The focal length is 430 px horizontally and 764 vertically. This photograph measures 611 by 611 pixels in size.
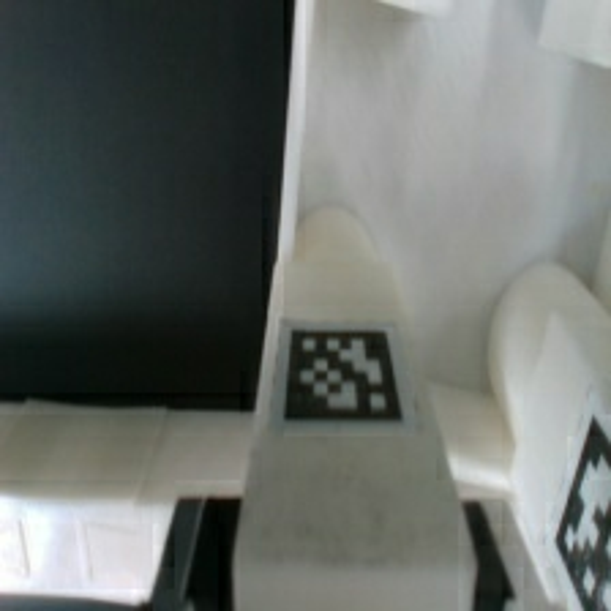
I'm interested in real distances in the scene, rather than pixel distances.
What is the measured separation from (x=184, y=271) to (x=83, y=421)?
0.155 feet

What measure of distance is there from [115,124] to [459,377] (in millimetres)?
116

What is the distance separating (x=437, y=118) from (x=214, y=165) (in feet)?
0.228

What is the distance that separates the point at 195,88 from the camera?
0.431 ft

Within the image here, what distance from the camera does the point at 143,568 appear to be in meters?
0.133

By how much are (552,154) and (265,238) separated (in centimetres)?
9.0

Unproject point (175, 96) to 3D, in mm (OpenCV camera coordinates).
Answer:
(-41, -35, 132)

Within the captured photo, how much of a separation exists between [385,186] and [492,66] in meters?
0.036

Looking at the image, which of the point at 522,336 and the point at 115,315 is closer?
the point at 522,336

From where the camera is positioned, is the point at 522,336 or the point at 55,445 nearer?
the point at 522,336

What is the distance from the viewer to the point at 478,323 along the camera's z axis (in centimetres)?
13.2

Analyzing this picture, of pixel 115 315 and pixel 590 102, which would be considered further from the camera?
pixel 115 315

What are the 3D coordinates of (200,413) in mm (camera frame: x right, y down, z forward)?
(-38, 22, 151)

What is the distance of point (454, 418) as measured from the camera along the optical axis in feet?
0.416

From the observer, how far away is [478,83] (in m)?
0.128

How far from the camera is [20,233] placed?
143mm

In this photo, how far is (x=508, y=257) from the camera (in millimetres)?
138

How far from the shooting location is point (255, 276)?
5.66 inches

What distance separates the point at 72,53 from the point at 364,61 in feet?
0.288

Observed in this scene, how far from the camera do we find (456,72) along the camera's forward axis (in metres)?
0.127

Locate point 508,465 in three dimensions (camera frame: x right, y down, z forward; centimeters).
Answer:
(5.4, 2.5, 11.8)
